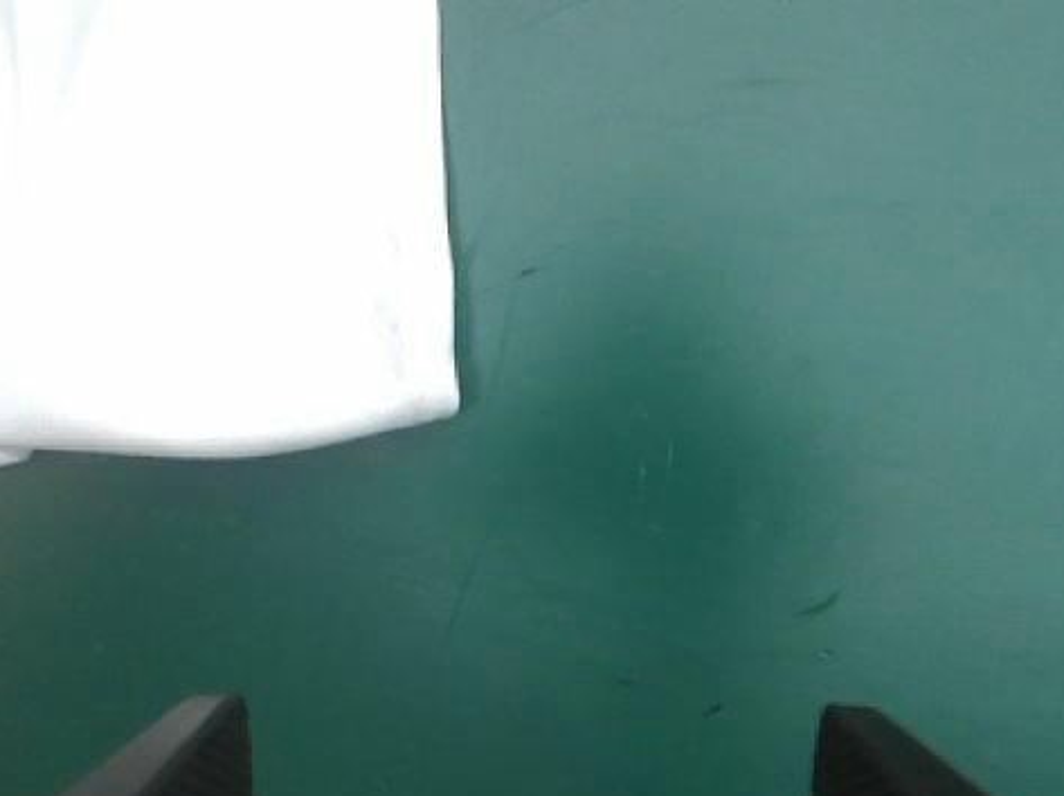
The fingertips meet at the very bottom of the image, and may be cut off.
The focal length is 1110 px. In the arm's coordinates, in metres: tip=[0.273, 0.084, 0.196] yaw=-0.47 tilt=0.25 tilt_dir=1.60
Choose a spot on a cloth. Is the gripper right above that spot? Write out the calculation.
Cloth: pixel (124, 225)
Going straight down, the gripper lands at: (593, 560)
Gap right in the image ≈ -0.094 m
Gap up in the image ≈ 0.068 m
Image right, in the arm's axes = (cos(yaw), sin(yaw)) = (cos(-0.47), sin(-0.47)) = (0.892, -0.453)
Image up, in the arm's axes = (-sin(yaw), cos(yaw)) = (0.453, 0.892)
Move = gap right · image right + gap up · image up = -0.094 · (0.892, -0.453) + 0.068 · (0.453, 0.892) = (-0.053, 0.103) m
Target = tip + move = (0.273, 0.084) + (-0.053, 0.103) = (0.220, 0.187) m
Distance to move = √((-0.053)² + 0.103²) = 0.116 m
Lined up (within 0.02 m)? 0.116 ≥ 0.02, so no
